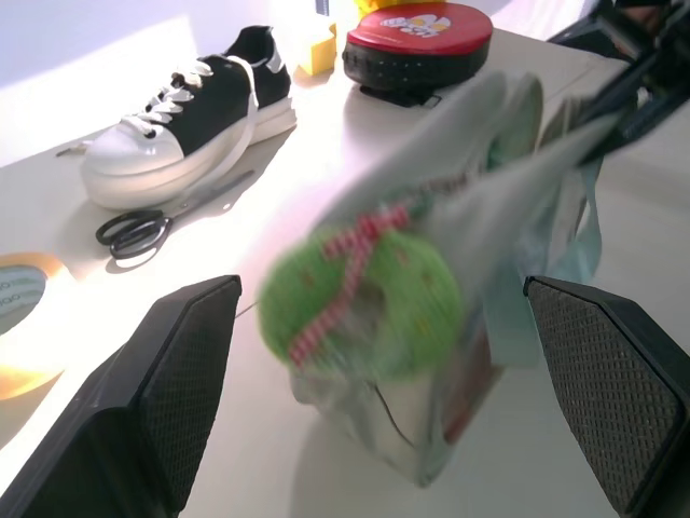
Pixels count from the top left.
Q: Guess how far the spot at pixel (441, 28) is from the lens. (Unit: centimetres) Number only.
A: 57.2
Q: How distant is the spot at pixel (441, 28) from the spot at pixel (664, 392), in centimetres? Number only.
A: 61.7
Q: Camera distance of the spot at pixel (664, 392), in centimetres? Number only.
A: 6.1
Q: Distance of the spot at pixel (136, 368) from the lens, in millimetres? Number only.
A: 63
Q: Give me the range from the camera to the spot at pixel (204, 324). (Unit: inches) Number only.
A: 3.1
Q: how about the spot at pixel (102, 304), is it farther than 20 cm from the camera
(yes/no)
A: Yes
